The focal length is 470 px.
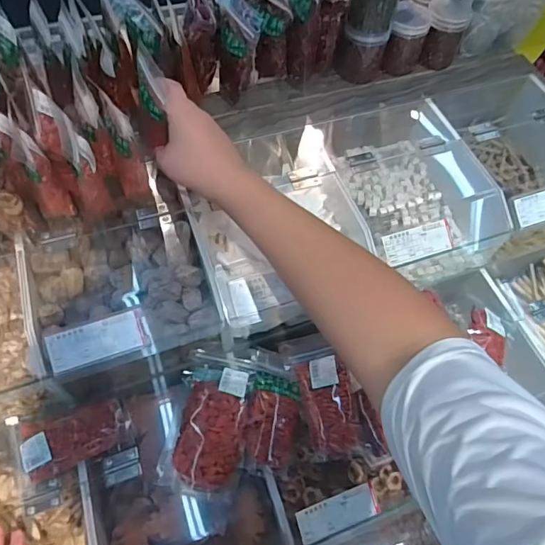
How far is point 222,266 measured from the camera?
1.854ft

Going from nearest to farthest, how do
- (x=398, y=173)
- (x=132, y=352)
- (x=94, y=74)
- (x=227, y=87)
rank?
(x=132, y=352)
(x=94, y=74)
(x=227, y=87)
(x=398, y=173)

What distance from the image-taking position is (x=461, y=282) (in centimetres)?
70.2

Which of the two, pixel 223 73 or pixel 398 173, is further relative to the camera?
pixel 398 173

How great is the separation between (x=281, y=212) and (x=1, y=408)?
38.4 centimetres

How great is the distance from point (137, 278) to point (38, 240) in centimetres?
12.4

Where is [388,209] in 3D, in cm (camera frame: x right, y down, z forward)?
(17.9, -9.7, 71.7)

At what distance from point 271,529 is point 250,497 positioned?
0.045 meters

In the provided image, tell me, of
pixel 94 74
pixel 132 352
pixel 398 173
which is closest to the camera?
pixel 132 352

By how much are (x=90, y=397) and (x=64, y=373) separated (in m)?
0.097

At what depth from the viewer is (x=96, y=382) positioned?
581 mm

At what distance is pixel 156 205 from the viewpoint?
58.1cm

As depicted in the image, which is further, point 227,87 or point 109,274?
point 227,87

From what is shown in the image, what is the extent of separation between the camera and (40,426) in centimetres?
55.4

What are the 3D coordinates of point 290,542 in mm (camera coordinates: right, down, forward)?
(20, 302, 536)

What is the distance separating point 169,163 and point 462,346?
0.348 metres

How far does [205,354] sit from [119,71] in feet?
1.204

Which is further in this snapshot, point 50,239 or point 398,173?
point 398,173

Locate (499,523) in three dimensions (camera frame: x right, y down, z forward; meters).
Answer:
(0.118, 0.130, 0.246)

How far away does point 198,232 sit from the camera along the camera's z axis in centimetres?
56.0

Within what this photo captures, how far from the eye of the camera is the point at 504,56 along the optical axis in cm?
75.4

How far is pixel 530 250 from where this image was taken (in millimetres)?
729

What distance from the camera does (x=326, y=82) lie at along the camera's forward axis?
0.679 meters
